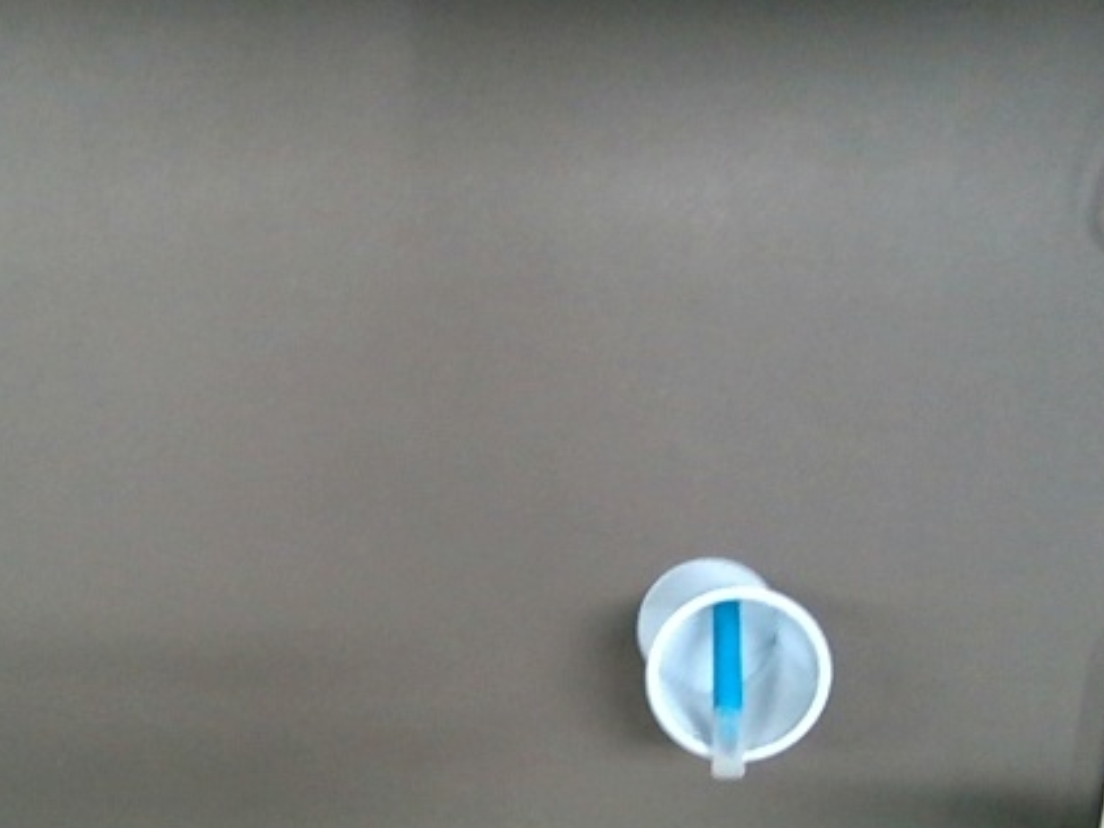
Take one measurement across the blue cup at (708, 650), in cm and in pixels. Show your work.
Physical span ≈ 11.5 cm
Endpoints: (644, 600), (808, 729)
Span in pixels = √((808 − 644)² + (729 − 600)²) = 209 px
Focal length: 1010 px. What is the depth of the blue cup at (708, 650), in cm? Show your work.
Distance from the camera = focal length × physical span ÷ span in pixels = 1010 × 11.5 ÷ 209 = 55.6 cm
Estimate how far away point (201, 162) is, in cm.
57.2
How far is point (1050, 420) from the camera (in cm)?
55.9
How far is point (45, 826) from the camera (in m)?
0.653
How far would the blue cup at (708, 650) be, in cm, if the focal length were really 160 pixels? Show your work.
Distance from the camera = focal length × physical span ÷ span in pixels = 160 × 11.5 ÷ 209 = 8.8 cm
